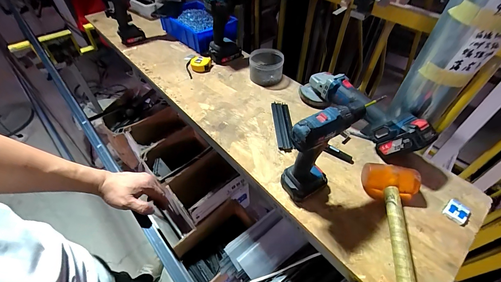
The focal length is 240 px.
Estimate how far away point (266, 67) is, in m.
0.790
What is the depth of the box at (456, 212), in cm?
51.6
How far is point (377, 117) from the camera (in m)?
0.607
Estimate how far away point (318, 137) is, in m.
0.459
